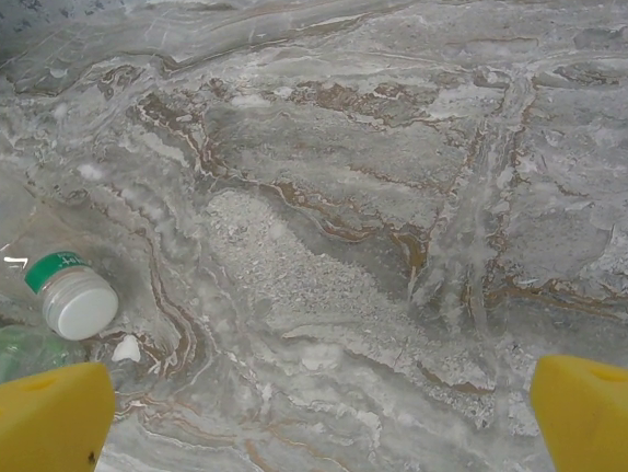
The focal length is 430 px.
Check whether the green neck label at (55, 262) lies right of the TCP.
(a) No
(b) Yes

a

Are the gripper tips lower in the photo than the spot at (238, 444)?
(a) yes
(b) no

b

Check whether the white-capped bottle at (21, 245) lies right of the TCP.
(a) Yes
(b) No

b

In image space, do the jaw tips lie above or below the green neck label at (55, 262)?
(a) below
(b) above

a

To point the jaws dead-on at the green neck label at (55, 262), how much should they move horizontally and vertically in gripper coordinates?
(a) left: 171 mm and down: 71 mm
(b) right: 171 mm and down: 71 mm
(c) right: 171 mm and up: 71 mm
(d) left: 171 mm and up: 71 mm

a

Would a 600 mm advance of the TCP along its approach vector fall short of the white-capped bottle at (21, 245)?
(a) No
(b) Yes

a

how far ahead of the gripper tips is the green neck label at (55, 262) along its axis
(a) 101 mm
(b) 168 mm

b

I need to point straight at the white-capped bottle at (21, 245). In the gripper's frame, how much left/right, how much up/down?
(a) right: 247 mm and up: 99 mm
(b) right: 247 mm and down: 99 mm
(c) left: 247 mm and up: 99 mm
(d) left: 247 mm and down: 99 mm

d

